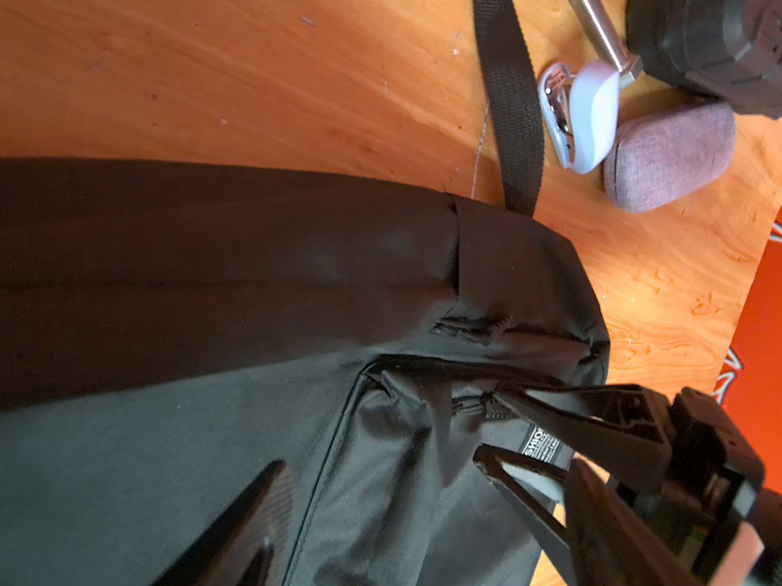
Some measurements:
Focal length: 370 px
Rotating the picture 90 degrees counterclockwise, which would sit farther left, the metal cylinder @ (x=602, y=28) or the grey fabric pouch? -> the metal cylinder
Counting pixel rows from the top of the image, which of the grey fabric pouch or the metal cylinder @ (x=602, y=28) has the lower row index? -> the metal cylinder
